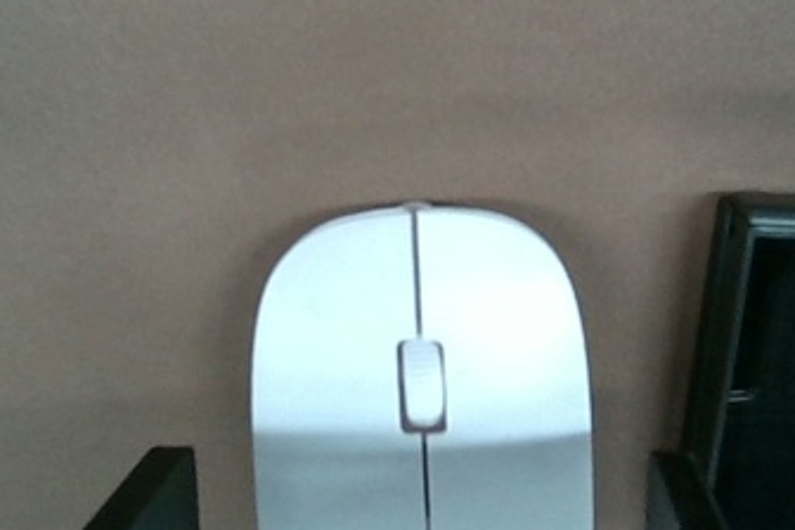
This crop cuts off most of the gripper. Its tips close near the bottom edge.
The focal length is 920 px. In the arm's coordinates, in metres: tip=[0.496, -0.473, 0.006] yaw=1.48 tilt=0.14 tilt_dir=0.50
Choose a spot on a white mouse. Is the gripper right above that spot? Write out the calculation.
White mouse: pixel (424, 467)
Going straight down, the gripper lands at: (420, 515)
Error right in the image ~ 0.001 m
Error up in the image ~ 0.014 m
Image right, in the arm's axes = (cos(yaw), sin(yaw)) = (cos(1.48), sin(1.48)) = (0.091, 0.996)
Image up, in the arm's axes = (-sin(yaw), cos(yaw)) = (-0.996, 0.091)
Move = error right * image right + error up * image up = 0.001 * (0.091, 0.996) + 0.014 * (-0.996, 0.091) = (-0.014, 0.002) m
Goal = tip + move = (0.496, -0.473) + (-0.014, 0.002) = (0.482, -0.471) m
Distance to move = sqrt((-0.014)**2 + 0.002**2) = 0.014 m
Lined up (within 0.02 m)? 0.014 < 0.02, so yes
